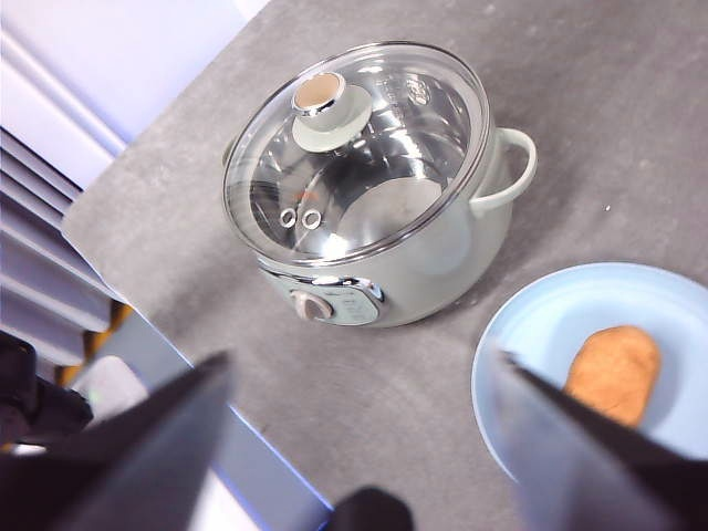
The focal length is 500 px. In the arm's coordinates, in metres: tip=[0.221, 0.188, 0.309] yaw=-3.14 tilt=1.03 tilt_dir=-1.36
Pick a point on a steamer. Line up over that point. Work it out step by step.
Steamer: at (443, 253)
Where the gripper would land: (493, 529)
Error right in the image ≈ -0.001 m
Error up in the image ≈ 0.177 m
Image right, in the arm's axes = (cos(yaw), sin(yaw)) = (cos(-3.14), sin(-3.14)) = (-1.000, -0.002)
Image up, in the arm's axes = (-sin(yaw), cos(yaw)) = (0.002, -1.000)
Move = error right · image right + error up · image up = -0.001 · (-1.000, -0.002) + 0.177 · (0.002, -1.000) = (0.001, -0.177) m
New position = tip + move = (0.221, 0.188) + (0.001, -0.177) = (0.222, 0.011) m
Distance to move = √(0.001² + (-0.177)²) = 0.177 m
Lined up already (within 0.02 m)? 0.177 ≥ 0.02, so no
